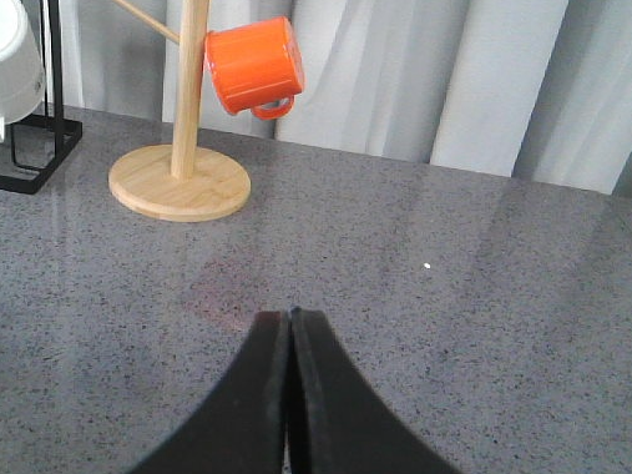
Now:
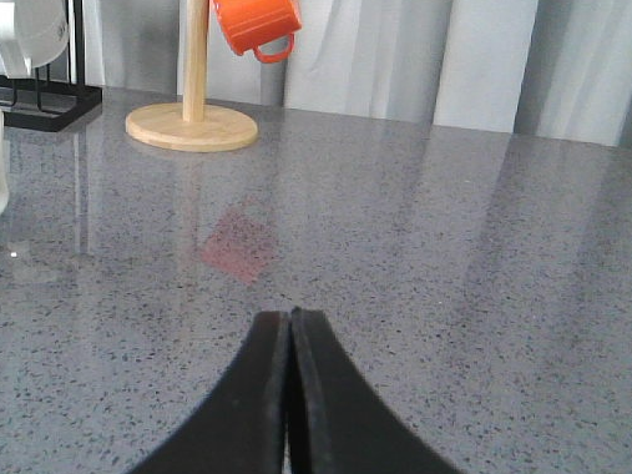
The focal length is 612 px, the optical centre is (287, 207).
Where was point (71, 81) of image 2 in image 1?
[48, 114]
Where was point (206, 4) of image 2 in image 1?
[200, 61]
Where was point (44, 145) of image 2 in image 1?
[21, 217]
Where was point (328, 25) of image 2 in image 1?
[328, 61]
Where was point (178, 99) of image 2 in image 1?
[164, 133]
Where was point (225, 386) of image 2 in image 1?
on the gripper
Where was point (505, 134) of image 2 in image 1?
[503, 178]
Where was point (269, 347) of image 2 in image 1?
on the gripper
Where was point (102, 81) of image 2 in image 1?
[80, 103]
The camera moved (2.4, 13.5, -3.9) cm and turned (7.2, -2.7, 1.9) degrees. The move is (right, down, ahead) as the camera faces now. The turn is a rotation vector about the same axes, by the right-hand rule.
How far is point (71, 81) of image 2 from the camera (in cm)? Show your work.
Same point in image 1: (48, 114)
Lens distortion: small
Corrected for the turn = (48, 114) rotated by (-7.2, 2.7, -1.9) degrees = (81, 200)
Parallax in y = 200 - 81 = 119 px
Pixels from centre = 200 - 207 = -7 px
Depth = (focal length * move down - pixels from centre * move ahead) / parallax = (612 * 13.5 - (-7) * (-3.9)) / 119 = (8262 - 27.3) / 119 = 8234.7 / 119 = 69.2 cm
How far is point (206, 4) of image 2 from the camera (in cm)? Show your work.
Same point in image 1: (200, 61)
Lens distortion: small
Corrected for the turn = (200, 61) rotated by (-7.2, 2.7, -1.9) degrees = (227, 143)
Parallax in y = 143 - 4 = 139 px
Pixels from centre = 143 - 207 = -64 px
Depth = (focal length * move down - pixels from centre * move ahead) / parallax = (612 * 13.5 - (-64) * (-3.9)) / 139 = (8262 - 249.6) / 139 = 8012.4 / 139 = 57.6 cm
